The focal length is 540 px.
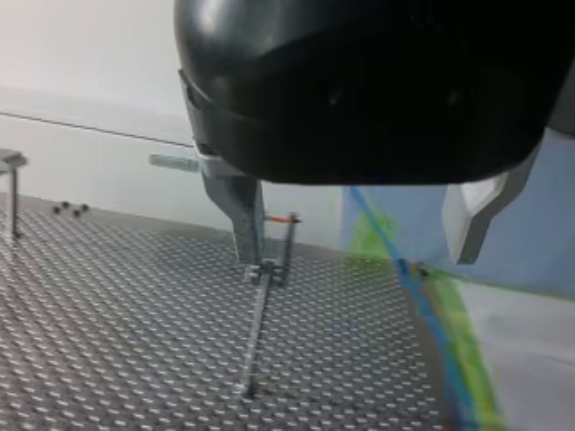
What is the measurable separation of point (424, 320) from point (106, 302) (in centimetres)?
37.5

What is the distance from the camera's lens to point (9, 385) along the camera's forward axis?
1.458 ft

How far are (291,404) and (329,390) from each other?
0.046 m

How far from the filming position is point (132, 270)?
26.67 inches

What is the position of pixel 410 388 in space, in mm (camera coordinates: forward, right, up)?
(522, 120, -169)

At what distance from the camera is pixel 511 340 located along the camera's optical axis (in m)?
0.661

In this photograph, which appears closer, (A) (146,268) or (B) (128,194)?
(A) (146,268)

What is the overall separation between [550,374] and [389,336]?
0.619 feet

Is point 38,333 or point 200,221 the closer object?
point 38,333

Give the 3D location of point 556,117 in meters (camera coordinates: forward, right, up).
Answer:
(1.324, 0.659, 0.241)

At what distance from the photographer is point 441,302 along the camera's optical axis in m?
0.731

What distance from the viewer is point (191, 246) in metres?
0.778

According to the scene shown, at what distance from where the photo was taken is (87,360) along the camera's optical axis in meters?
0.490

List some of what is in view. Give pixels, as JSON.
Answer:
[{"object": "clip post", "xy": [259, 297]}, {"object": "cable", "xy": [414, 286]}]

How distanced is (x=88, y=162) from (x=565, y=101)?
115.0 centimetres

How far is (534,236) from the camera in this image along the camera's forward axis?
104.0cm

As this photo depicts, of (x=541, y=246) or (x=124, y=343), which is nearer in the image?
(x=124, y=343)

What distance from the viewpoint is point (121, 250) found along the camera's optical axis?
0.727 metres
